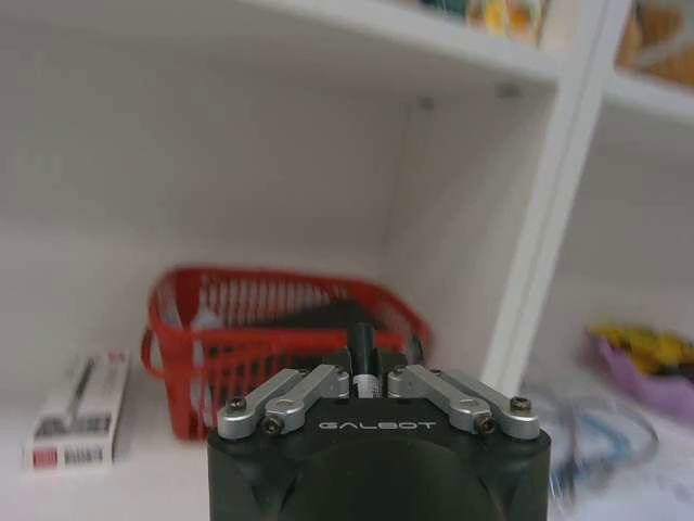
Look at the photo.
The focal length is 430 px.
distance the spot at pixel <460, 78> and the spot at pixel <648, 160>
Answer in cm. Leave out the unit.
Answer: 44.7
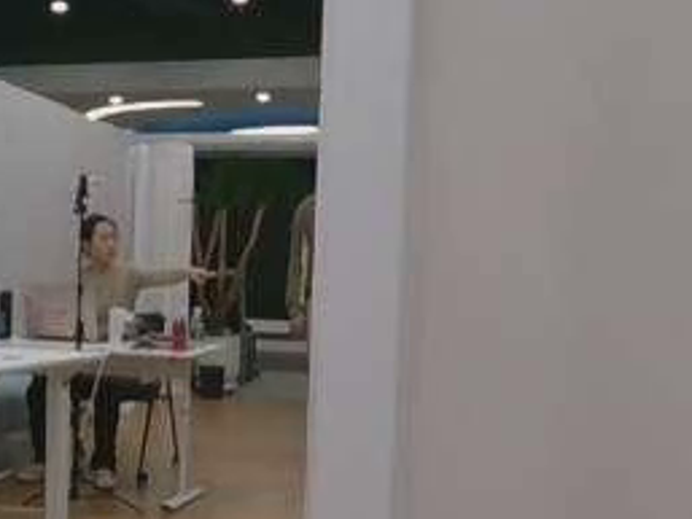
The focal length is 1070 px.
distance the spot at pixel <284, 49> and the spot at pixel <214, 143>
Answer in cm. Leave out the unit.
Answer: 90.4
